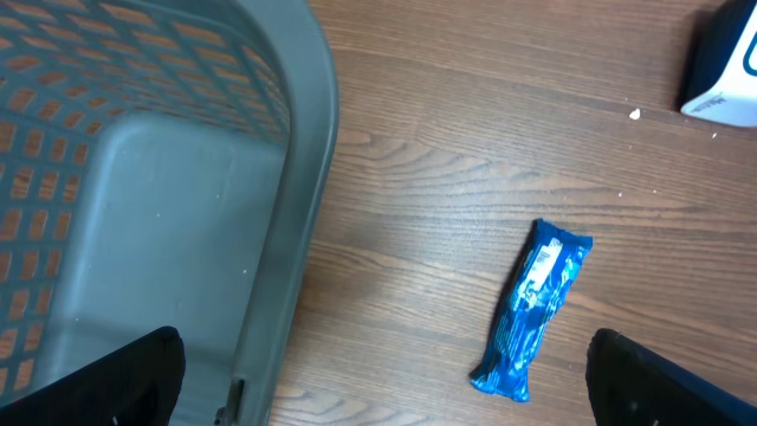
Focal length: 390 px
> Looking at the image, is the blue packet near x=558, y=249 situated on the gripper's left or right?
right
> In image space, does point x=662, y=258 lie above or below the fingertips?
above
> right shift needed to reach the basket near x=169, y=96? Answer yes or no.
no
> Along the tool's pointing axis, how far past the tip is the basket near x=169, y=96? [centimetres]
27.1 cm
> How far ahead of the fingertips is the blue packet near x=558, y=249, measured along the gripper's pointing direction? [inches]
10.3 in
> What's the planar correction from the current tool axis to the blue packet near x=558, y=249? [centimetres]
right 18.0 cm, down 12.9 cm
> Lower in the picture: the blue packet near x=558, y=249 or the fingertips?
the fingertips
